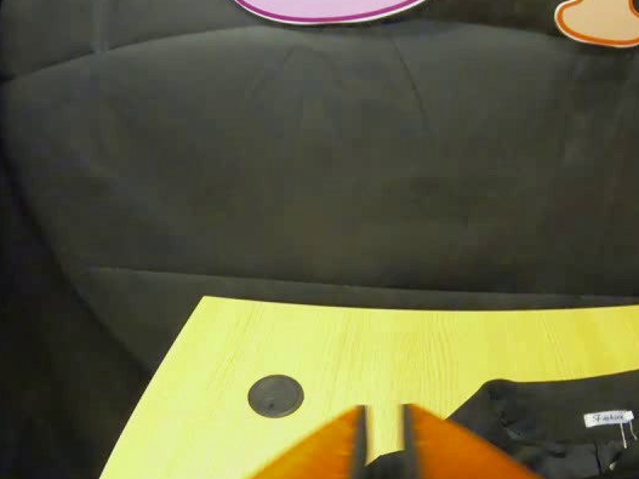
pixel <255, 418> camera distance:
11 in
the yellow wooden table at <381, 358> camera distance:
13 in
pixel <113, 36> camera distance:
14 in
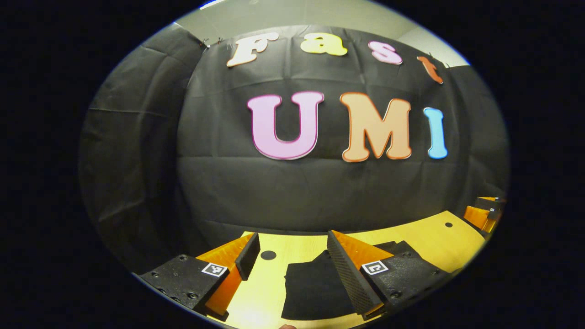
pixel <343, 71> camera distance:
18 in
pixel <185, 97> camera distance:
22 in
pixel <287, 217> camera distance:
21 in
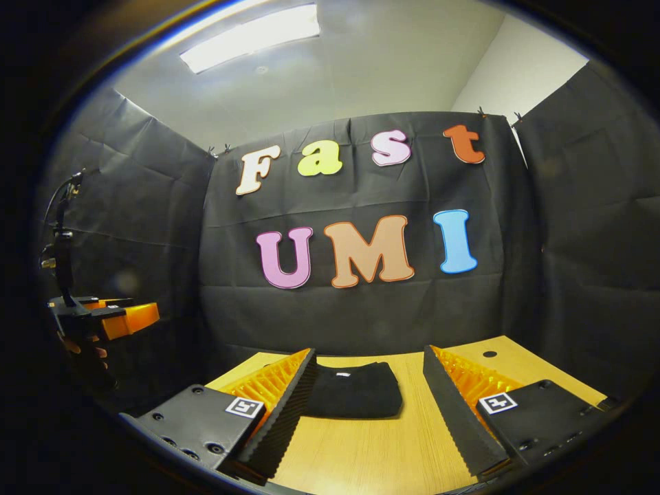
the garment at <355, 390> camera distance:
20 in
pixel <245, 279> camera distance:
42 in
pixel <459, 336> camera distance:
30 in
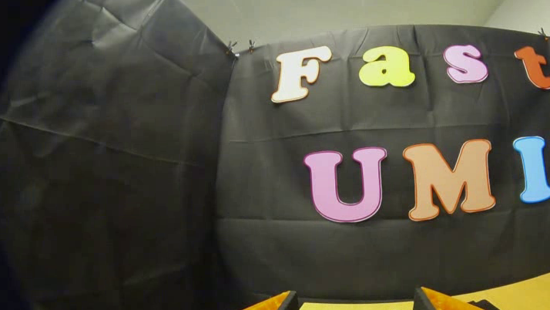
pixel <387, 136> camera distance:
31 in
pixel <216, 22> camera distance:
83 in
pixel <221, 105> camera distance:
45 in
